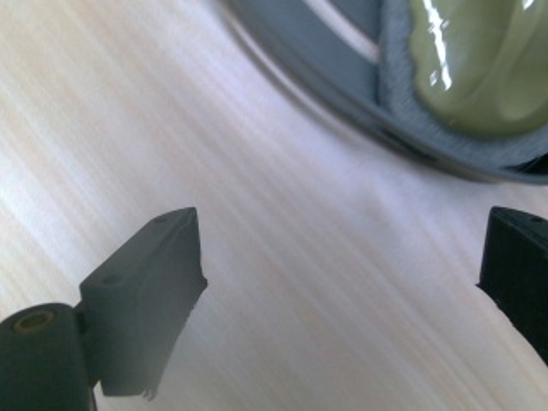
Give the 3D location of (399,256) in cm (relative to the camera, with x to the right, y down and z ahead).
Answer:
(5.7, 2.3, 16.5)

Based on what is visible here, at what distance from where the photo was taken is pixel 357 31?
0.160 metres

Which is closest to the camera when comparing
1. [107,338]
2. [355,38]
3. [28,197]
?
[107,338]

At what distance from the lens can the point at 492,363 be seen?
6.47 inches

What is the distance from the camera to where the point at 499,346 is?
163mm

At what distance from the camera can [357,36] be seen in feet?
0.525

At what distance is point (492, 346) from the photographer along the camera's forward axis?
16.4 cm

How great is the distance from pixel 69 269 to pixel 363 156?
0.477 feet

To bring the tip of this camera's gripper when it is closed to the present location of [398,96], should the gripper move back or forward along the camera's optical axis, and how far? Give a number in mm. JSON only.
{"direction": "forward", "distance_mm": 26}

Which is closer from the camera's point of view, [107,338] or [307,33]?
[107,338]

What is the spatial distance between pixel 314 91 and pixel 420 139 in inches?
2.24

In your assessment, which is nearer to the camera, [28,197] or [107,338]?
[107,338]

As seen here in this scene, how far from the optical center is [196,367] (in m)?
0.179

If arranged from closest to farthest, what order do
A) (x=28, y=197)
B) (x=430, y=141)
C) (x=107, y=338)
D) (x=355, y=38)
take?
1. (x=107, y=338)
2. (x=430, y=141)
3. (x=355, y=38)
4. (x=28, y=197)

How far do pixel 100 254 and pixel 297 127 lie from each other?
107mm

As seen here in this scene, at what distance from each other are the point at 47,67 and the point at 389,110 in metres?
0.152

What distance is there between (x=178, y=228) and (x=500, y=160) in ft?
0.392

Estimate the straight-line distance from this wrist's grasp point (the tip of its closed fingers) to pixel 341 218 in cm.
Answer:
5.7

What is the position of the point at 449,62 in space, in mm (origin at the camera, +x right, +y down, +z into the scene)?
(62, -51, 126)

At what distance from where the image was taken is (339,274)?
169 millimetres

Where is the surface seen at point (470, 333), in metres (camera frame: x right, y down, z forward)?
(0.091, 0.059, 0.164)

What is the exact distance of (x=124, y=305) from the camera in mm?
67

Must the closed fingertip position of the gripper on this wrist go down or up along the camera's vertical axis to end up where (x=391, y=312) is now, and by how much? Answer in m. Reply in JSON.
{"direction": "down", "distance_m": 0.043}

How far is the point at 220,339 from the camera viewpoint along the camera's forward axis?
0.177 metres

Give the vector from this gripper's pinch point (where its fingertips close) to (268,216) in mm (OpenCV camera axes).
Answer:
(-21, -1, 59)
